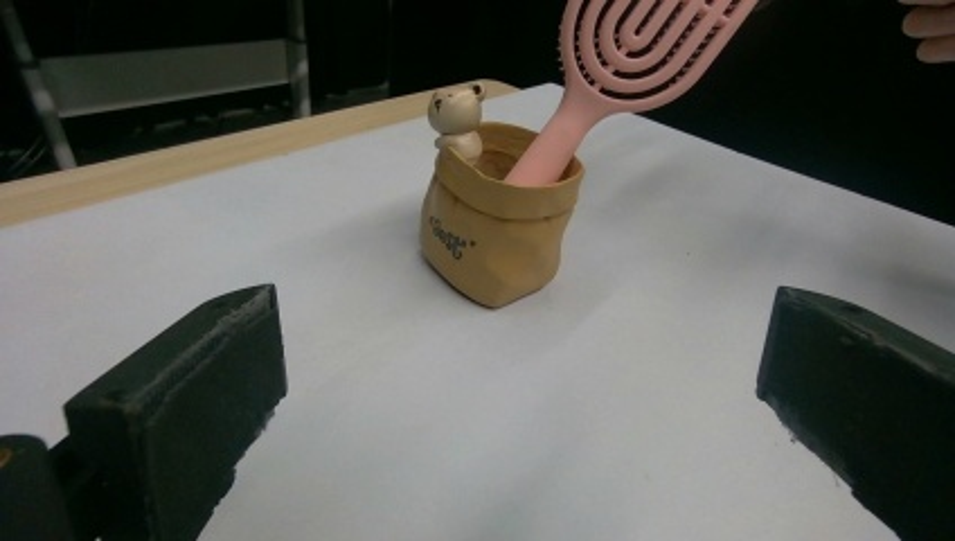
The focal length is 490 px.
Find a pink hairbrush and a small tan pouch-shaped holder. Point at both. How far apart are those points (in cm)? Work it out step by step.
Pink hairbrush: pixel (640, 46), depth ≈ 22.7 cm
Small tan pouch-shaped holder: pixel (492, 222), depth ≈ 23.9 cm
Gap in the image plane ≈ 10.6 cm
Depth gap = 23.9 − 22.7 = 1.2 cm
Straight-line distance = √(gap in the image plane² + depth gap²) = √(10.6² + 1.2²) = 10.7 cm
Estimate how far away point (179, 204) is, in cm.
30.9
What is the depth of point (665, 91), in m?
0.229
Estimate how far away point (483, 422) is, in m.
0.214
